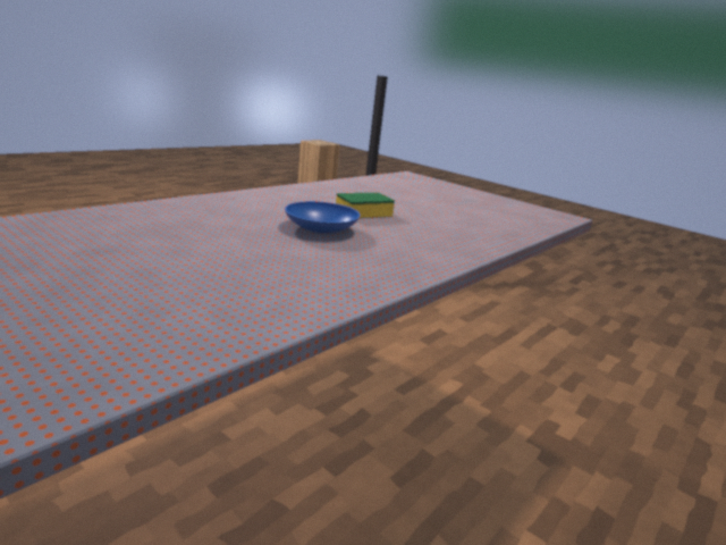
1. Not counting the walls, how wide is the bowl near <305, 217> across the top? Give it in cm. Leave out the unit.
13.2
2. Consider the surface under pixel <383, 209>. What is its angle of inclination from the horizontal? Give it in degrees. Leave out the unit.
89
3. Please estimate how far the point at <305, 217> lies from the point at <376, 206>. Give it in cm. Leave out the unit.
16.0
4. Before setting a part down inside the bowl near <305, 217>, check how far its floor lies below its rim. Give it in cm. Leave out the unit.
3.2
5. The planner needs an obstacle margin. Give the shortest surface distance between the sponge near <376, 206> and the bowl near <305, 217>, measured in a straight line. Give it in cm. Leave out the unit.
3.3
